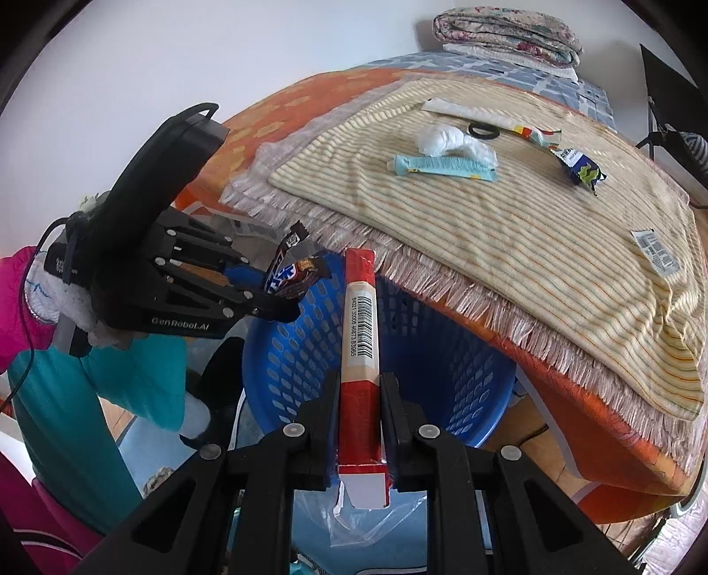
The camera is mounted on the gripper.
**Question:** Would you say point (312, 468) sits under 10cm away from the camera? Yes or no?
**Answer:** Yes.

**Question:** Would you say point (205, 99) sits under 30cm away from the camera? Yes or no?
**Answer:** No.

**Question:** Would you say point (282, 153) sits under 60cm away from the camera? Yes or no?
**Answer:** Yes.

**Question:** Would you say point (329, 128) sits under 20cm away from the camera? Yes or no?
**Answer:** No.

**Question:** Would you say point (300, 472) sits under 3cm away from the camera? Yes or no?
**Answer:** No.

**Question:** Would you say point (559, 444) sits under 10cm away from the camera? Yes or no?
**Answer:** No.

